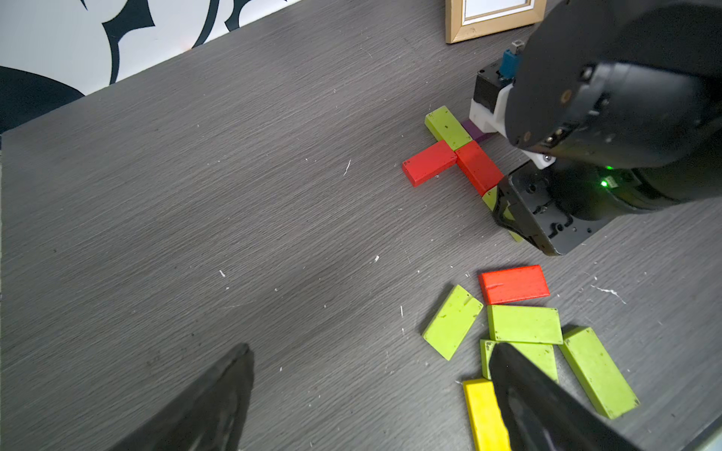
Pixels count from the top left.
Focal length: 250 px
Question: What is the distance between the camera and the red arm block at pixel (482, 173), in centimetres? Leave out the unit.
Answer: 28.8

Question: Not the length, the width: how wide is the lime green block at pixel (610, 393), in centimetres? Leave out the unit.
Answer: 3.3

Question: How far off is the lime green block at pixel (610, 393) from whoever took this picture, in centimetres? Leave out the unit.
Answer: 21.2

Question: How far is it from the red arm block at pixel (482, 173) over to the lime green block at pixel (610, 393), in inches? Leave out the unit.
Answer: 8.5

